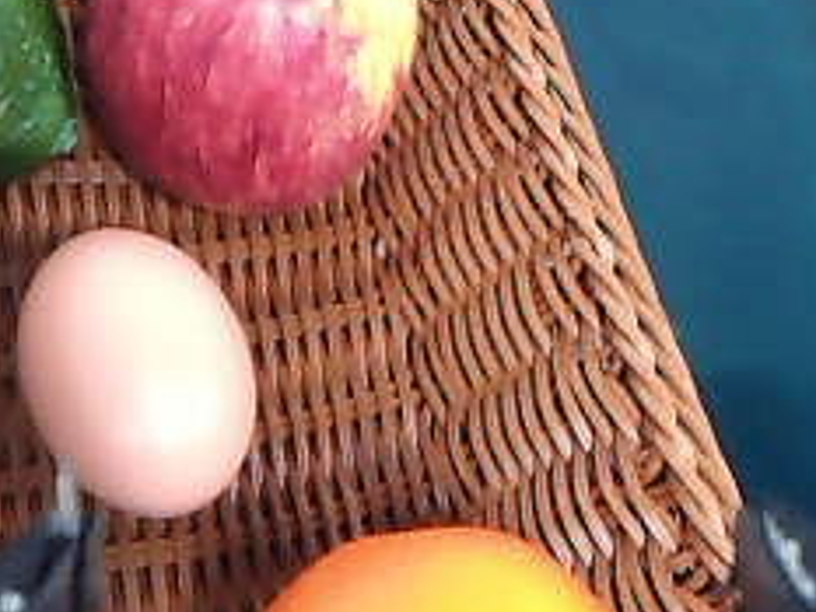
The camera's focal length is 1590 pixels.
Input: Reading the photo left to right like a line of English text, do you come to the red apple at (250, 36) after or before the photo's centre?
Output: before
Input: If an object sitting exactly at the photo's centre swapped places with the brown egg at (131, 340), which way would that object move, right or left?
Output: left
Input: Which way should the red apple slide to get farther from the centre of the photo, right or left?
Output: left
